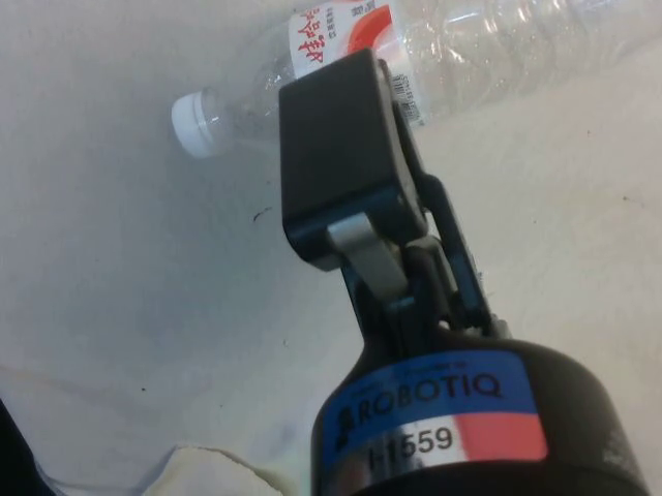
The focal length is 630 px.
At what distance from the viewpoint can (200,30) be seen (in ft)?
1.036

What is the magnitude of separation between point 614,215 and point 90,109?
318 mm

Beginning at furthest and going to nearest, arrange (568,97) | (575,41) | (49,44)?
(568,97) → (49,44) → (575,41)

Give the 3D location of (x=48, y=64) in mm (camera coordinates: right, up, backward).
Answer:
(-147, 101, -328)

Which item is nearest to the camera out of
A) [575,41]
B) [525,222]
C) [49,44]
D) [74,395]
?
[575,41]

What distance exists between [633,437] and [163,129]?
48.3 centimetres

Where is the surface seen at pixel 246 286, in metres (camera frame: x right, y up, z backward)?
(-0.060, -0.019, -0.438)

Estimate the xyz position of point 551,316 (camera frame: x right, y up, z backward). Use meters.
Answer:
(0.160, -0.042, -0.461)

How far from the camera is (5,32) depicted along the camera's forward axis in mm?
316

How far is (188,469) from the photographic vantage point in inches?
23.05

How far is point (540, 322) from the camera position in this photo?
0.465m

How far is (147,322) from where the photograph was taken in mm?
462

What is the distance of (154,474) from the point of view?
60.7cm

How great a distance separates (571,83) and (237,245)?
0.724 ft

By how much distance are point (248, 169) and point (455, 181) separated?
12.4cm

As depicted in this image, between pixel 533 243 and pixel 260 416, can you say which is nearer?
pixel 533 243

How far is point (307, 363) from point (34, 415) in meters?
0.245

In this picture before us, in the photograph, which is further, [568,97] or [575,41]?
[568,97]

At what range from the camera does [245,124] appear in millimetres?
298

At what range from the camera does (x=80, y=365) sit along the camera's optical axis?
0.496 metres

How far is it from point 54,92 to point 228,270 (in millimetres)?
152

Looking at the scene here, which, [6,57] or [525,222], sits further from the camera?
[525,222]

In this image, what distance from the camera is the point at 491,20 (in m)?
0.251
